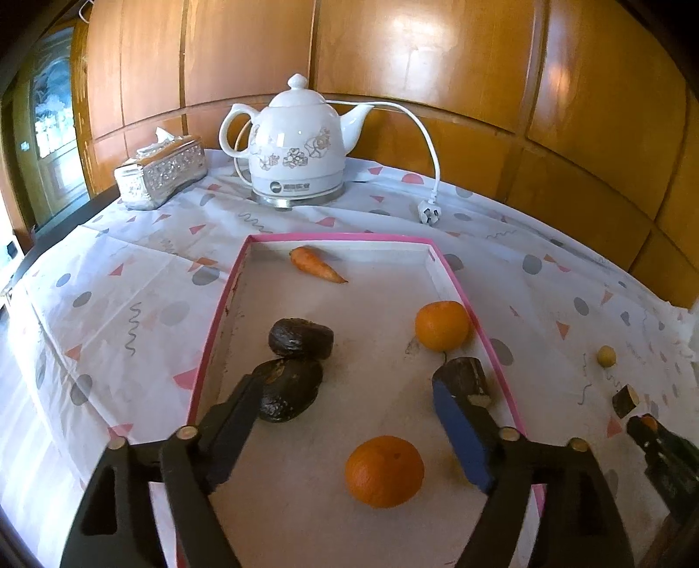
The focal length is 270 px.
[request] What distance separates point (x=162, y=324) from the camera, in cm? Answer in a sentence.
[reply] Seen from the camera, point (x=162, y=324) lies at a depth of 19.6 cm.
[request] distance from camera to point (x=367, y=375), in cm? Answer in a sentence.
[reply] Relative to the camera, point (x=367, y=375) sits at a depth of 17.9 cm.
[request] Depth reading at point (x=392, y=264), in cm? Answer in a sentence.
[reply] The range from the camera to point (x=392, y=264) is 26.8 cm.
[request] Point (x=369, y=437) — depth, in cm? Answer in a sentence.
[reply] The range from the camera to point (x=369, y=437) is 14.7 cm.
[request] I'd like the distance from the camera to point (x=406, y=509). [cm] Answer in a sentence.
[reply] Along the camera's viewing axis, point (x=406, y=509) is 11.6 cm out.
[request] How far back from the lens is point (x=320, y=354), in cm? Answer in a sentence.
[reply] Point (x=320, y=354) has a depth from the camera of 16.4 cm.
